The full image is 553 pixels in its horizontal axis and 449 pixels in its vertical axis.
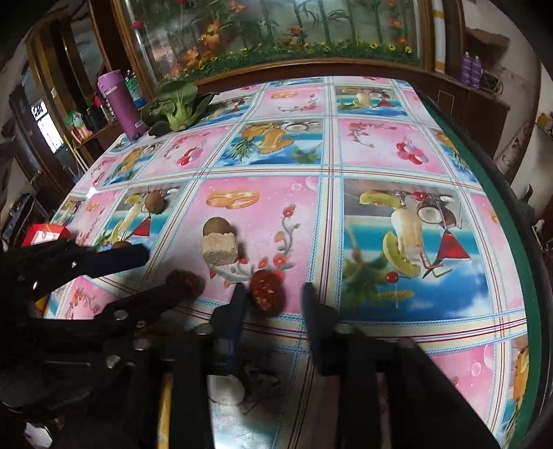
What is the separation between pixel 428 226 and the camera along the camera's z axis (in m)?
0.138

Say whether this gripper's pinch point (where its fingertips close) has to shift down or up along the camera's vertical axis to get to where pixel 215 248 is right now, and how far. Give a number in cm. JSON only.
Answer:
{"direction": "up", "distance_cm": 2.6}

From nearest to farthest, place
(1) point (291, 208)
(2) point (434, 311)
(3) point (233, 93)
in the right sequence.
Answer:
(2) point (434, 311)
(1) point (291, 208)
(3) point (233, 93)

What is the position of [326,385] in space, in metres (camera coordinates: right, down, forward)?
(0.028, 0.083, 0.091)

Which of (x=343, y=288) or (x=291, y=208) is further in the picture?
(x=291, y=208)

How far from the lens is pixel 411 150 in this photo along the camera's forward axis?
19.9 cm

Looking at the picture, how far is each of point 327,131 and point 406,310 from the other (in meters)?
0.230

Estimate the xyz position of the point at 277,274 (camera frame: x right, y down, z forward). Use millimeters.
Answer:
(2, 27, 141)

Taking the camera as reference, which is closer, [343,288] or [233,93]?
[343,288]

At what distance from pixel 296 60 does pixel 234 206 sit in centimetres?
114.9

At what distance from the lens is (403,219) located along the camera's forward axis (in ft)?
0.480

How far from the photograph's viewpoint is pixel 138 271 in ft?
0.535

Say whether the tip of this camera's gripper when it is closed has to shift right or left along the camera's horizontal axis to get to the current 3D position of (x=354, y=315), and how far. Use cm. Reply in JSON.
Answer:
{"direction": "right", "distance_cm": 4.7}

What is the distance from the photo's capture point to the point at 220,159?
9.69 inches

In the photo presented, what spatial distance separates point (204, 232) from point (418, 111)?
1.263 ft

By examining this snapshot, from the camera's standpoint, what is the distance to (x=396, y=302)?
0.111m

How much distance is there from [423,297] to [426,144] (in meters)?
0.208

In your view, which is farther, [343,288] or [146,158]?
[146,158]

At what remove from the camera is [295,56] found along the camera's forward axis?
2.842 ft

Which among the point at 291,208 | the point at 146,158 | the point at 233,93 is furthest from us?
the point at 233,93

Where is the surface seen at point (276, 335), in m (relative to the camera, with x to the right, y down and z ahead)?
(0.002, 0.060, 0.116)

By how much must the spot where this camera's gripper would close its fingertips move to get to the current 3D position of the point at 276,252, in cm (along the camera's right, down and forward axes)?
(0.1, -2.3, 2.2)

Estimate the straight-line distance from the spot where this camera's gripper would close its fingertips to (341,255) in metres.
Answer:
0.051

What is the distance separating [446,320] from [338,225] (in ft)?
0.350

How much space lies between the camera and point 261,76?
3.059 feet

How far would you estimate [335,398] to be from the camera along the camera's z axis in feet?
0.281

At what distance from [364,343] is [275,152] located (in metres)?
0.216
